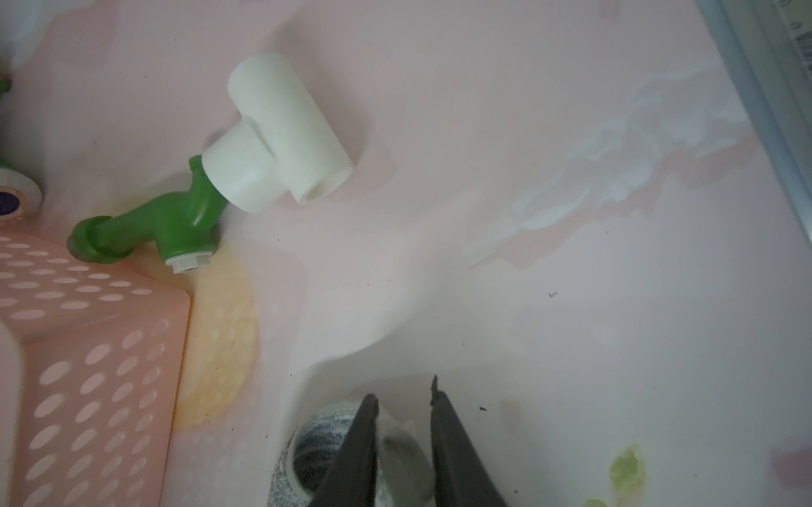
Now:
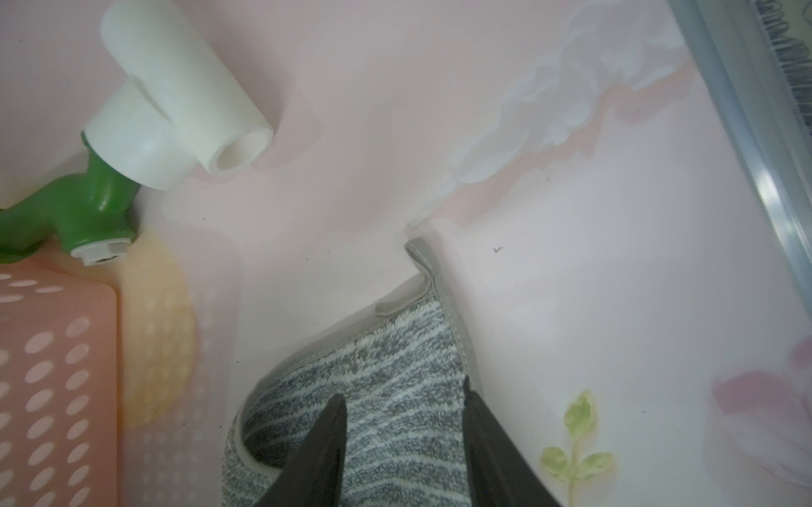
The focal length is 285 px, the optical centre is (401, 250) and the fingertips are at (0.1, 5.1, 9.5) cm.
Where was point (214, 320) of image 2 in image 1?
[274, 333]
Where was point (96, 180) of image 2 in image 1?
[195, 198]
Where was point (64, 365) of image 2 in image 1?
[145, 362]
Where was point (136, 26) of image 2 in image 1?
[259, 79]
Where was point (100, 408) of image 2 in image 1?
[162, 404]
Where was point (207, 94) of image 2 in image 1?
[309, 137]
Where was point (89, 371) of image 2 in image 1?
[161, 368]
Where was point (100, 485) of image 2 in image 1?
[150, 479]
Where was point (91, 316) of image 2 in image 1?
[170, 319]
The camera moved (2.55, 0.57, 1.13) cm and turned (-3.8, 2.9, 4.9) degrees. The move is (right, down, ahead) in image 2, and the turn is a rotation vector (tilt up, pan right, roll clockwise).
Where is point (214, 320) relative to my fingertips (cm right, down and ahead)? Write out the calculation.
In image 1: (274, 333)
Lens distortion: small
Without the rotation = (274, 333) rotated by (3.8, -2.9, -4.9) degrees = (266, 326)
Shift in x = 266 − 214 = 52 px
Pixels from centre = 266 − 401 = -135 px
Depth = (focal length × move right − pixels from centre × move ahead) / shift = (285 × 2.55 − (-135) × 1.13) / 52 = (726.75 − (-152.55)) / 52 = 879.3 / 52 = 16.9 cm
Right of the camera ≈ -11.2 cm
Down from the camera ≈ 3.9 cm
From the fingertips = (right, down, depth) − fingertips = (-11.2, 3.9, 16.9) − (0.1, 5.1, 9.5) = (-11.3, -1.2, 7.4) cm
Between the fingers? no
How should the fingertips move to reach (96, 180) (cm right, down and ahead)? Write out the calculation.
In image 1: (195, 198)
Lens distortion: small
Without the rotation = (195, 198) rotated by (3.8, -2.9, -4.9) degrees = (165, 195)
Shift in x = 165 − 96 = 69 px
Pixels from centre = 165 − 401 = -236 px
Depth = (focal length × move right − pixels from centre × move ahead) / shift = (285 × 2.55 − (-236) × 1.13) / 69 = (726.75 − (-266.68)) / 69 = 993.43 / 69 = 14.4 cm
Right of the camera ≈ -15.5 cm
Down from the camera ≈ -3.3 cm
From the fingertips = (right, down, depth) − fingertips = (-15.5, -3.3, 14.4) − (0.1, 5.1, 9.5) = (-15.6, -8.4, 4.9) cm
Between the fingers? no
